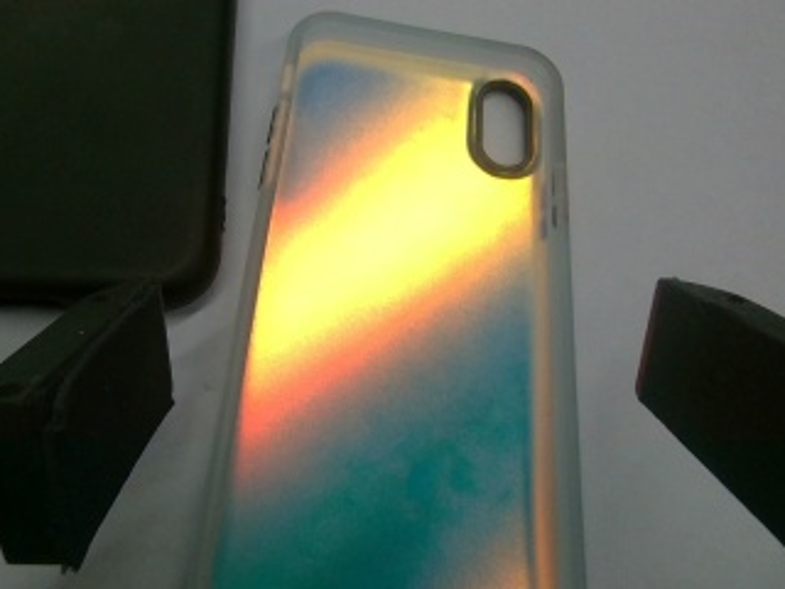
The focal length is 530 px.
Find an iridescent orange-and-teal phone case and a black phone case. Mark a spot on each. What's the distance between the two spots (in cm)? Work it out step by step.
Iridescent orange-and-teal phone case: at (405, 369), depth ≈ 12.0 cm
Black phone case: at (38, 136), depth ≈ 11.7 cm
Difference in the image plane ≈ 9.7 cm
Depth difference = 12.0 − 11.7 = 0.3 cm
Distance = √(difference in the image plane² + depth difference²) = √(9.7² + 0.3²) = 9.7 cm
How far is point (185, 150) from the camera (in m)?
0.12
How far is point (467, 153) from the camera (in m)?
0.14
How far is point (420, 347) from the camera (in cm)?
12.2
